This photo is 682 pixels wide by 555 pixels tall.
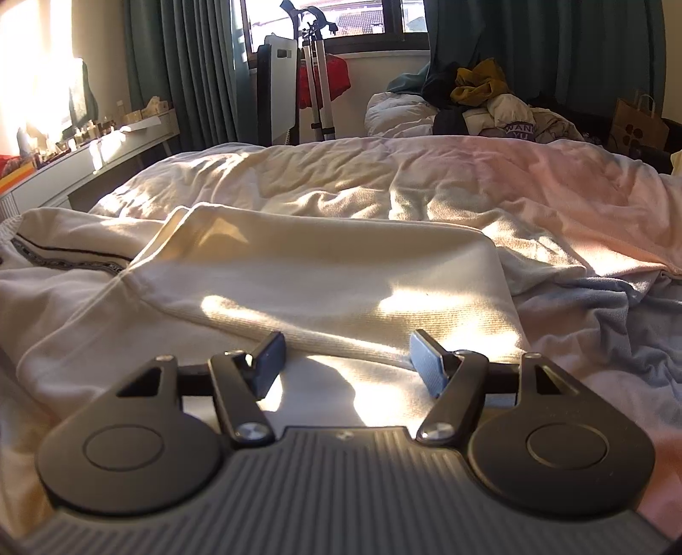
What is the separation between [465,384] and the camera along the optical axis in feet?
0.240

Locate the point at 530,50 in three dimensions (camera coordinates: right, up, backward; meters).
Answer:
(0.854, 1.003, -1.045)

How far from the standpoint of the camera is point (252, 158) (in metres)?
0.502

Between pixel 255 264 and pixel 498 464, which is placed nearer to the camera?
pixel 498 464

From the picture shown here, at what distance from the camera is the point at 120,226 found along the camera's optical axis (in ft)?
0.949

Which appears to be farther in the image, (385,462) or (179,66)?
(179,66)

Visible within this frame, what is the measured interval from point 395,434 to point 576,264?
0.264 meters

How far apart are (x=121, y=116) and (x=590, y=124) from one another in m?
2.548

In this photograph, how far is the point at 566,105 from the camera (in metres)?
1.134

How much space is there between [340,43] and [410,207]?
147.5 cm

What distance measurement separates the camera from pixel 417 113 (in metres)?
1.001

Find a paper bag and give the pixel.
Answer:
(637, 124)

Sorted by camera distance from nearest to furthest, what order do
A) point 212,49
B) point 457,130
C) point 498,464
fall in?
point 498,464
point 457,130
point 212,49

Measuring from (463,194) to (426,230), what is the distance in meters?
0.146

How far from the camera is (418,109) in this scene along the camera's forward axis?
1016 millimetres

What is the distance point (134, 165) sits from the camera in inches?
65.40

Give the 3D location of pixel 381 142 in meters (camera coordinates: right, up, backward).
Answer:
(0.057, 0.208, -0.509)

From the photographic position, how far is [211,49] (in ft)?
4.300
